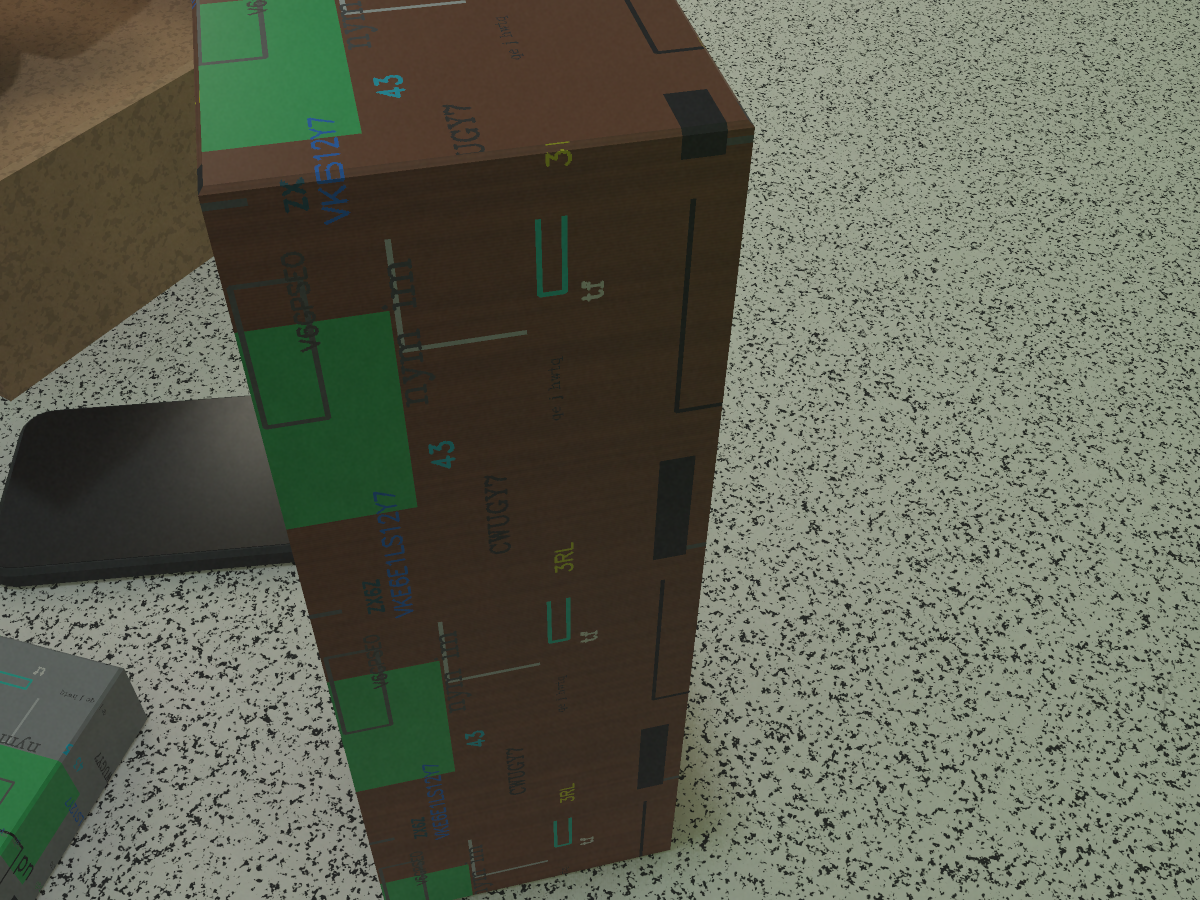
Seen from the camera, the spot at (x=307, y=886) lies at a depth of 31 centimeters.
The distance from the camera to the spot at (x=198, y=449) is 40 centimeters.
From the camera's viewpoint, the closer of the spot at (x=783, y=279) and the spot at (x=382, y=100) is the spot at (x=382, y=100).
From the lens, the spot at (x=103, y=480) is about 39 centimeters away.
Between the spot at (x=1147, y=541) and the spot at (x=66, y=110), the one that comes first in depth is the spot at (x=1147, y=541).
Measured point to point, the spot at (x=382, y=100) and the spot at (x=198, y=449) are 26 centimeters apart.
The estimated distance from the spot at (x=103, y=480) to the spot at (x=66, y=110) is 25 centimeters.
